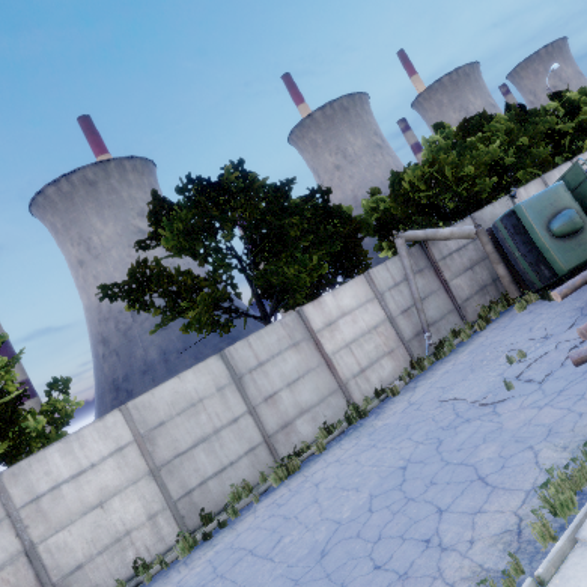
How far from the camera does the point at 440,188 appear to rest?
22.2 m

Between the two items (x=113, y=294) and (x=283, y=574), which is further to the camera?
(x=113, y=294)

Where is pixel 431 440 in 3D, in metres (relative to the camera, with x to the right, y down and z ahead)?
(2.97, 3.08, 10.31)

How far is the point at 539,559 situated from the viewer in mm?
5549

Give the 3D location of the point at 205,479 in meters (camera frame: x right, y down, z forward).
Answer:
(-2.26, 4.88, 13.61)

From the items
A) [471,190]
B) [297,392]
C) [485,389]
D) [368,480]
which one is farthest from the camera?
[471,190]

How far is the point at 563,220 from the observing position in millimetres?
14834

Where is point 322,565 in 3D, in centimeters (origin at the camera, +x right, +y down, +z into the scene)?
(52, 433, 816)

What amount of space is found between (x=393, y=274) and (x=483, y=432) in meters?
8.77

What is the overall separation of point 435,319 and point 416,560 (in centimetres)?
1165

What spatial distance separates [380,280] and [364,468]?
25.2 ft

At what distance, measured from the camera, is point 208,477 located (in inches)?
538

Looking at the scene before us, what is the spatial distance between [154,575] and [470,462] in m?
7.90

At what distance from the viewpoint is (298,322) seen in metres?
15.8

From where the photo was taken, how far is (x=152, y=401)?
44.5 feet

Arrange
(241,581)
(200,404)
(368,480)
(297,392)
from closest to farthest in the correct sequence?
(241,581)
(368,480)
(200,404)
(297,392)

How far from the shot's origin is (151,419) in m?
13.5

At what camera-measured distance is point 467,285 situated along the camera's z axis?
60.4ft

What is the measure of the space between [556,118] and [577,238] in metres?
18.1

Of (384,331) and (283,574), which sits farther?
(384,331)

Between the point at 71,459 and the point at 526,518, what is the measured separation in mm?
10524

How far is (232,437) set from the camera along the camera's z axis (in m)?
14.1
